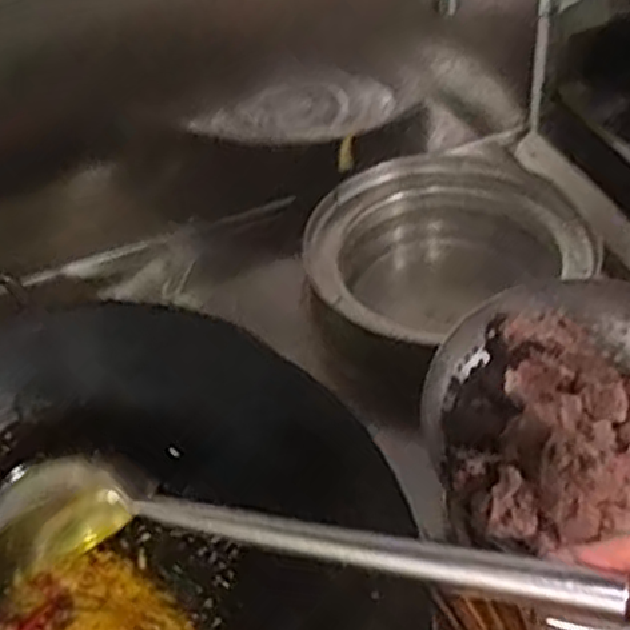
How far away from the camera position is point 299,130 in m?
1.11

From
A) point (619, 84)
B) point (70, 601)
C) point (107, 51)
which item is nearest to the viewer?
point (70, 601)

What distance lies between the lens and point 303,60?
1.04 m

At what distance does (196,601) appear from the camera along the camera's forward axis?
0.64 meters

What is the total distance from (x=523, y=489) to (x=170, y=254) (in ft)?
1.85

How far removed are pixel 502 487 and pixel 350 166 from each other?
1.712ft

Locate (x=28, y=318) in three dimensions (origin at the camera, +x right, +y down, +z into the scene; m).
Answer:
(-0.206, 0.002, 0.642)

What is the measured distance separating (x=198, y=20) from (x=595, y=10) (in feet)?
2.09

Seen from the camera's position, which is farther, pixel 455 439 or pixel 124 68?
pixel 124 68

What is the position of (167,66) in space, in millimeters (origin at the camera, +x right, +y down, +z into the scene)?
(-165, -278, 1001)

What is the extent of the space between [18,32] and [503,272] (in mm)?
597

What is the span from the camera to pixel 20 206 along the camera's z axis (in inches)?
39.34

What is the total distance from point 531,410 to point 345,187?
399mm

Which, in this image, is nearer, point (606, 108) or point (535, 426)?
point (535, 426)

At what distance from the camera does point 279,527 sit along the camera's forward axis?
0.50m

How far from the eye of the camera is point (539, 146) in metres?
1.17

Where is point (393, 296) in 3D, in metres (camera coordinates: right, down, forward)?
(0.093, -0.022, 1.069)

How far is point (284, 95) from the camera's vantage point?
1.07 metres

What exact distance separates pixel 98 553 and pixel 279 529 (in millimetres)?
225

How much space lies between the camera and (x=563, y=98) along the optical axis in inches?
51.66

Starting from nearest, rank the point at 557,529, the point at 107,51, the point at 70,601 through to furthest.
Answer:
the point at 70,601, the point at 557,529, the point at 107,51

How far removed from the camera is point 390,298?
1.07 meters
